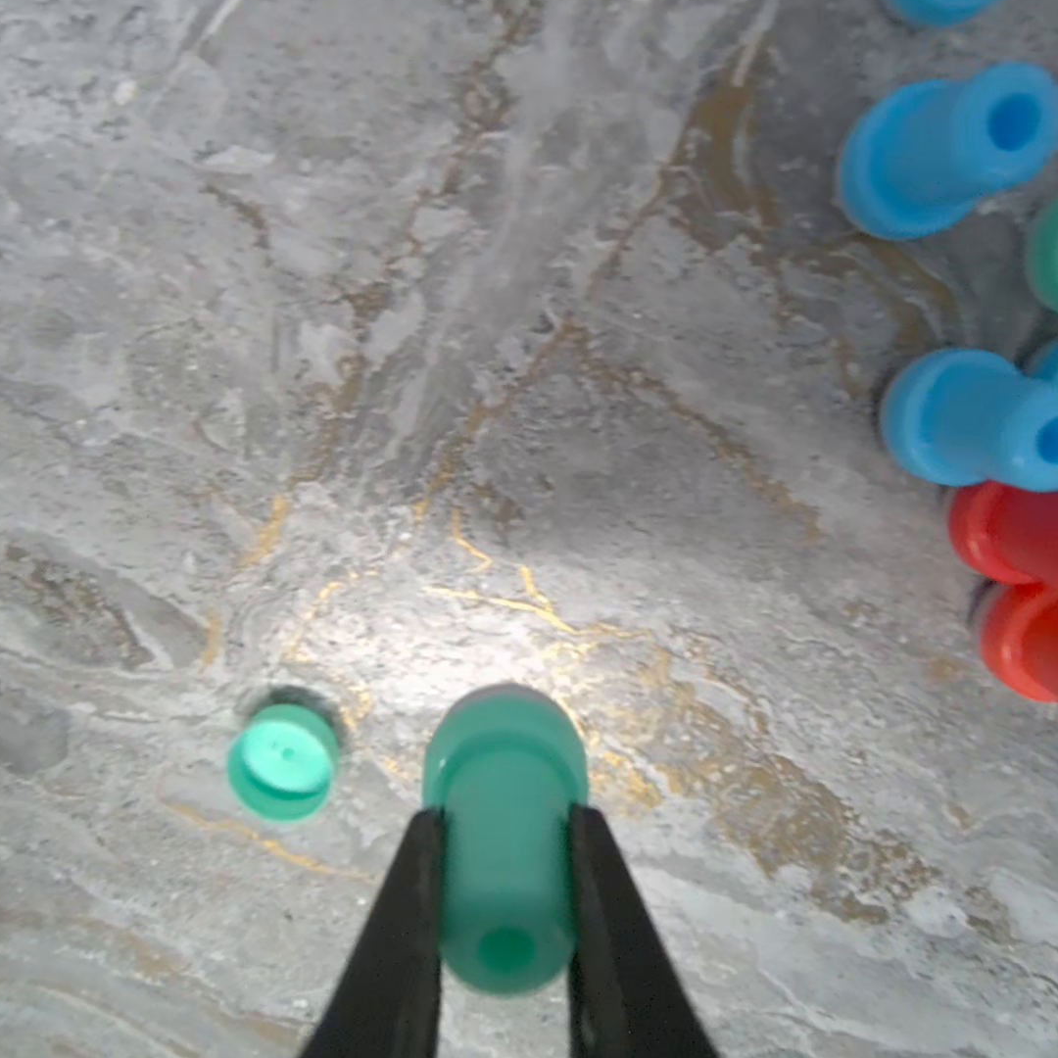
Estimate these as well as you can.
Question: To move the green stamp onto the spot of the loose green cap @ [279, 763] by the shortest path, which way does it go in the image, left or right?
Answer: left

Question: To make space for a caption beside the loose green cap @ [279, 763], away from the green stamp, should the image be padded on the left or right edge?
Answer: left

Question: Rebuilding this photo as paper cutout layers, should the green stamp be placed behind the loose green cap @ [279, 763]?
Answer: no

